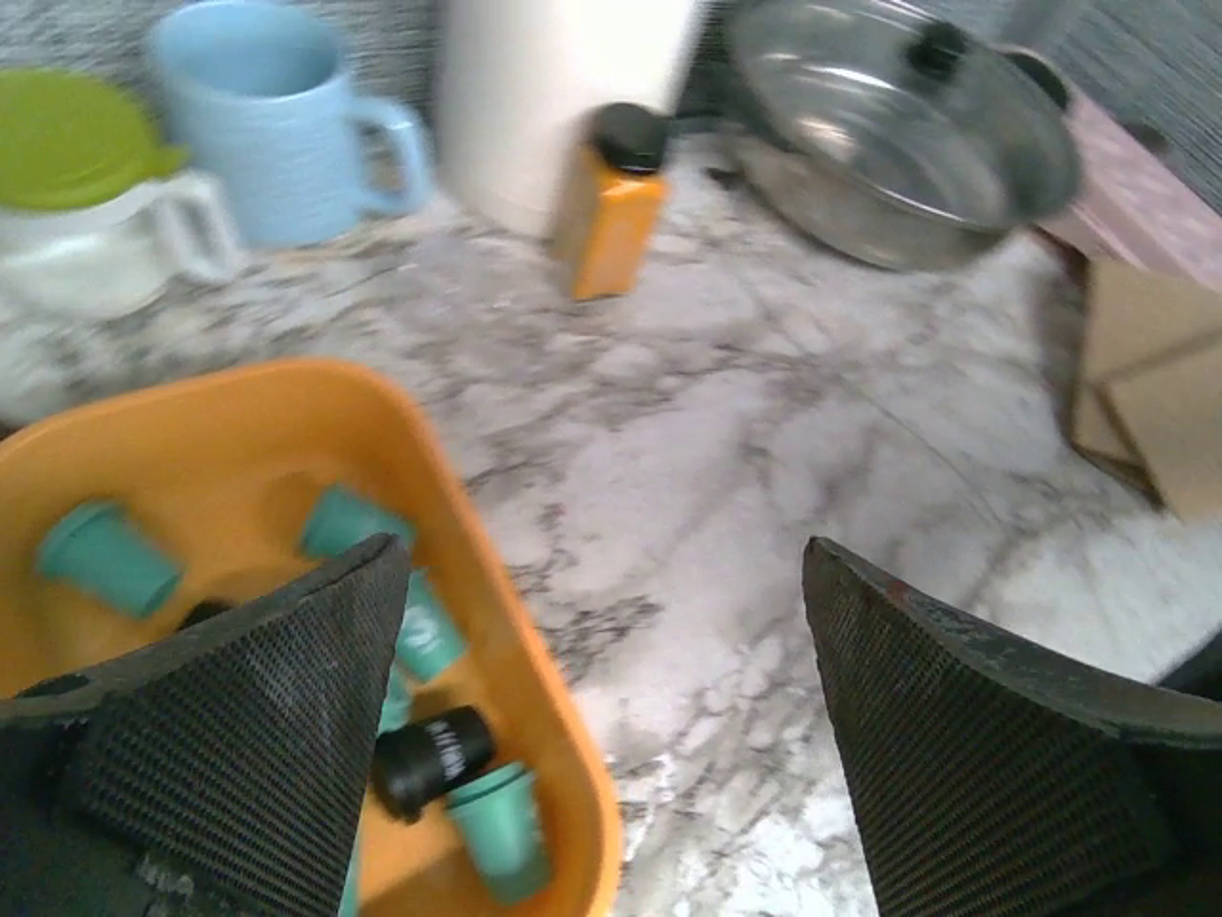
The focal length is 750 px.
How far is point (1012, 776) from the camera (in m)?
0.070
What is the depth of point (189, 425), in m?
0.298
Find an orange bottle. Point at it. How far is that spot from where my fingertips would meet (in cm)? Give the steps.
Where the fingertips would meet: at (579, 551), depth ≈ 15.0 cm
Orange bottle: at (613, 199), depth ≈ 38.6 cm
Forward = object depth - fingertip depth = 38.6 - 15.0 = 23.6 cm
Right of the fingertips ≈ 0.8 cm
Down from the fingertips ≈ -15.3 cm
Distance = sqrt(forward^2 + right^2 + down^2) = sqrt(23.6^2 + 0.8^2 + (-15.3)^2) = 28.1 cm
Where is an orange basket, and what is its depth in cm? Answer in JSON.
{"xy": [218, 463], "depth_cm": 32.2}
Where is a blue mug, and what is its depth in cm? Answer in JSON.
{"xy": [264, 106], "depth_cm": 34.1}
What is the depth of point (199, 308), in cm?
38.1
